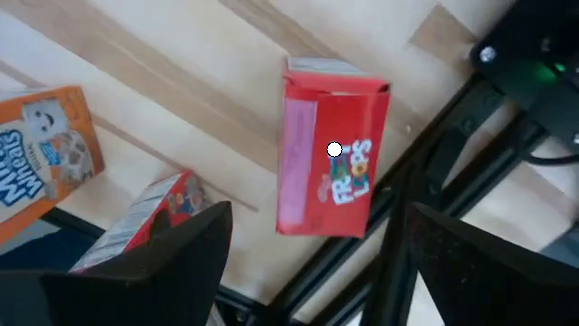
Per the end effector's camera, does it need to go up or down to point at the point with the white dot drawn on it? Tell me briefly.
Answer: The gripper should go up.
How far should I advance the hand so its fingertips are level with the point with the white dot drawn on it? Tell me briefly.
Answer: 1.8 cm forward.
